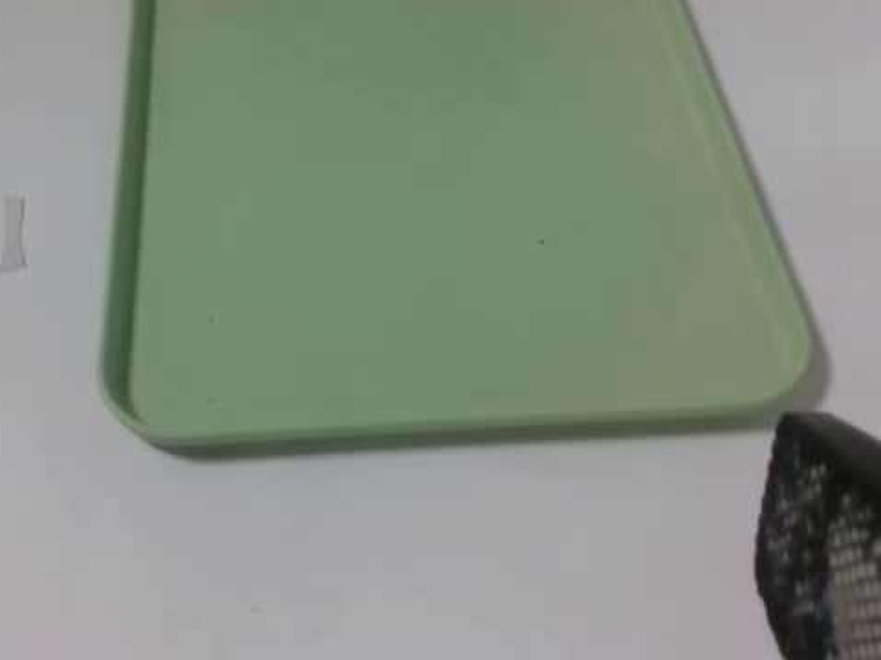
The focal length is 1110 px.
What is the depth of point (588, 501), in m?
0.390
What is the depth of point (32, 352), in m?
0.434
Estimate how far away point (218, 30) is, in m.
0.547
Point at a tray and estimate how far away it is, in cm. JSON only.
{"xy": [438, 191], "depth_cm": 47.8}
